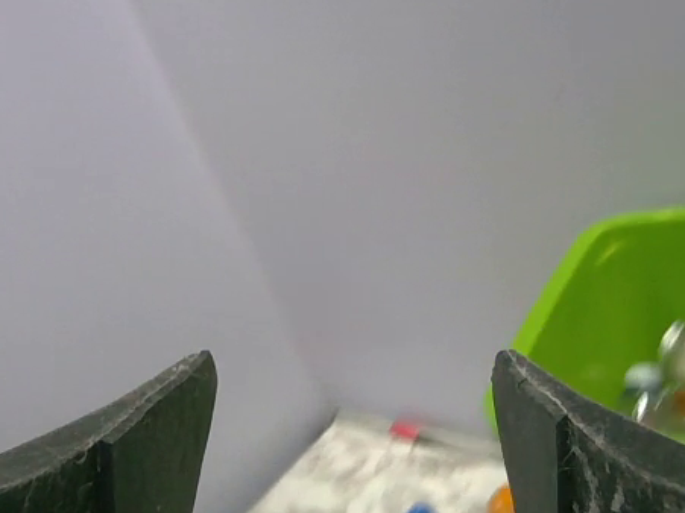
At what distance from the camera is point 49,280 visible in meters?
0.781

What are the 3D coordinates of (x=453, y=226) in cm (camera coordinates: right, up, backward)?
(13.5, 3.5, -71.8)

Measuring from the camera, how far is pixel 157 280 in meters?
0.885

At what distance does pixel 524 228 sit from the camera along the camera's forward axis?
0.653 meters

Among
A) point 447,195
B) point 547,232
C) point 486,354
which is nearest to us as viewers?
point 547,232

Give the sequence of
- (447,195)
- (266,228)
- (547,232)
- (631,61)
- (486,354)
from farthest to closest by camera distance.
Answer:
(266,228)
(486,354)
(447,195)
(547,232)
(631,61)

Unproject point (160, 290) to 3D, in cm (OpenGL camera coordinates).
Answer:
(-26.7, -5.1, -88.9)

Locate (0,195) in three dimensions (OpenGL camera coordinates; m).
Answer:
(-0.414, 0.074, -0.745)

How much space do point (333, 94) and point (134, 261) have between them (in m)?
0.372

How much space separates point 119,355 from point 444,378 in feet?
1.528

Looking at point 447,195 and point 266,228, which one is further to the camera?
point 266,228

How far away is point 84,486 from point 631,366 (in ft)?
1.790

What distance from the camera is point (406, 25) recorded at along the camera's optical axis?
24.74 inches

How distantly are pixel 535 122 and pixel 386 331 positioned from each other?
419 mm

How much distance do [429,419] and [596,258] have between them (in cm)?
50.3

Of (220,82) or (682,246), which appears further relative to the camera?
(220,82)

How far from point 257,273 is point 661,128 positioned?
0.670 meters

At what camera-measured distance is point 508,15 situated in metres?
0.557

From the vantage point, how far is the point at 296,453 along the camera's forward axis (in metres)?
1.063

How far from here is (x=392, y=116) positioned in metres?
0.696

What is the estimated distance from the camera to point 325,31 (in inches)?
27.53

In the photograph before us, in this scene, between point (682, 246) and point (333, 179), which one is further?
point (333, 179)

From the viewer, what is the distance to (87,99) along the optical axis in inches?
32.35
